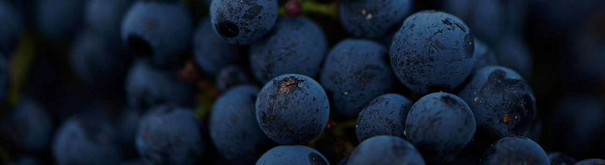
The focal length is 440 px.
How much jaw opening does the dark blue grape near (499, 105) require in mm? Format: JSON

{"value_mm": 13}

